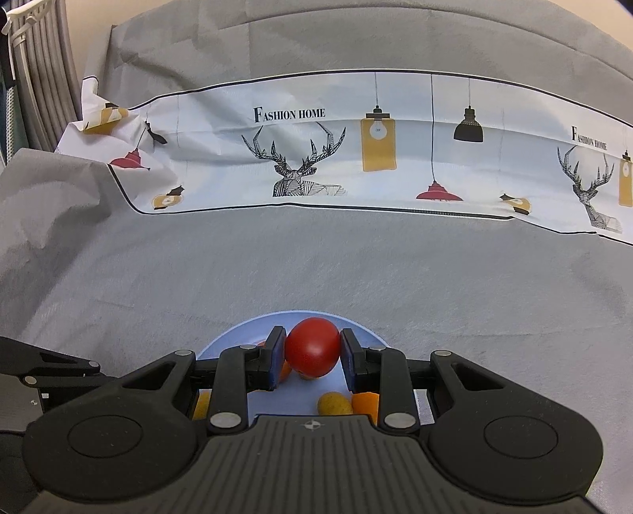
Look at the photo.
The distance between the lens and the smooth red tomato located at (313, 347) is 0.133 m.
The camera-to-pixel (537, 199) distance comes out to 0.420 m.
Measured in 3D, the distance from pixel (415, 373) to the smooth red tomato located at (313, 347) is 0.055 m.
